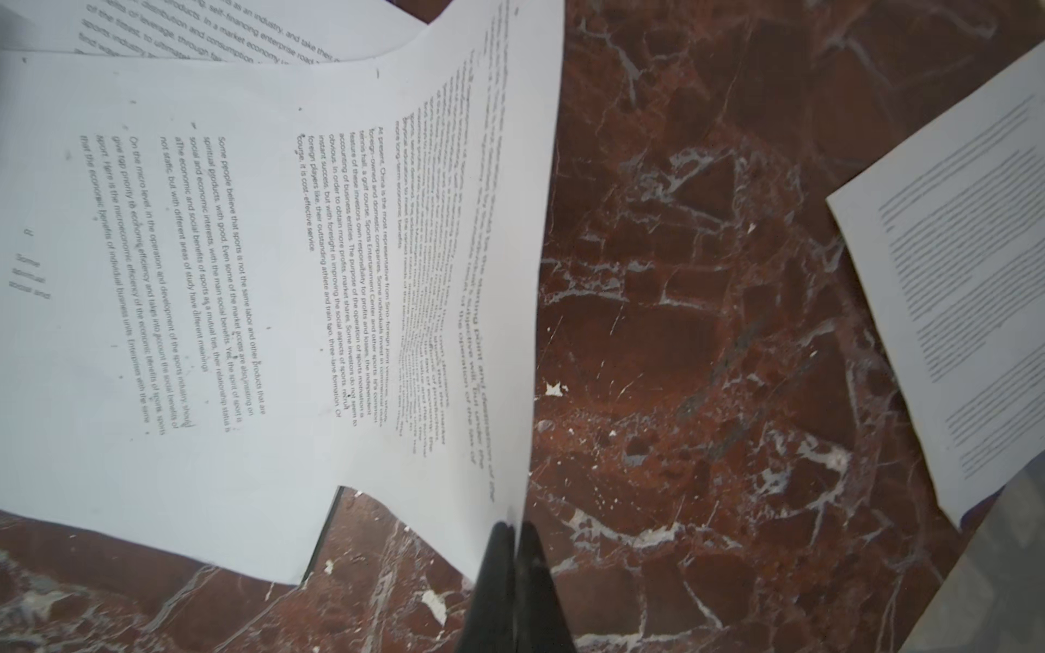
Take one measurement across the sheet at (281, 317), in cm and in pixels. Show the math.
Physical size ≈ 27.0 cm
Edges: (281, 66), (281, 581)
Apparent size = 581 - 66 = 515 px
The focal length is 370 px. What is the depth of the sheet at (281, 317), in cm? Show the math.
Depth = focal length * physical size / apparent size = 370 * 27.0 / 515 = 19.4 cm
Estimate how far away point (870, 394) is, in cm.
28.2
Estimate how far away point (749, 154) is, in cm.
23.8
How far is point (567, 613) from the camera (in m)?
0.266
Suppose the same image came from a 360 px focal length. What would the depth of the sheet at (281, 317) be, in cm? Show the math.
Depth = focal length * physical size / apparent size = 360 * 27.0 / 515 = 18.9 cm
